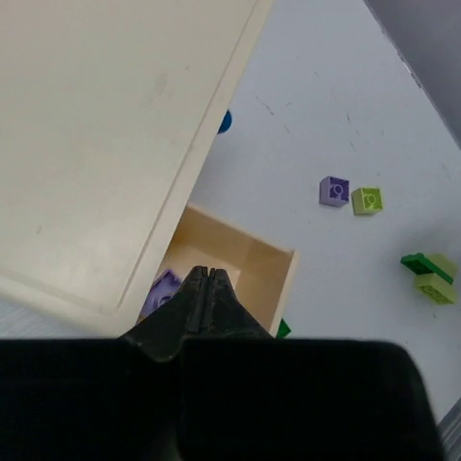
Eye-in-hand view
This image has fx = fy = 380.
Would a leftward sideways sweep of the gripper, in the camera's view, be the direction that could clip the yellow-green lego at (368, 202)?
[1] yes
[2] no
[2]
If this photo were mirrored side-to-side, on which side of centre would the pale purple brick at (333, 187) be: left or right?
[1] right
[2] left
[2]
